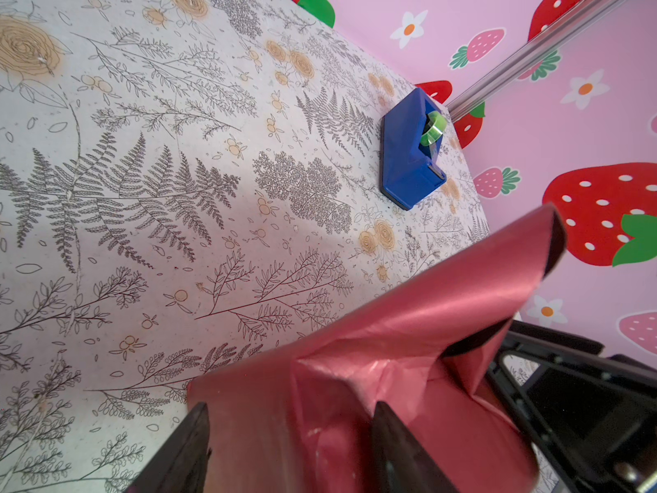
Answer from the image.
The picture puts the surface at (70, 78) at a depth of 0.179m.
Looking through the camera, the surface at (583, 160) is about 0.605m away.
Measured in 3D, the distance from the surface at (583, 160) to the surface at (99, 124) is 0.772m.
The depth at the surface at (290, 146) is 0.312m.
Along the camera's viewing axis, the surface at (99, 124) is 0.183m out.
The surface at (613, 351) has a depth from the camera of 0.555m.
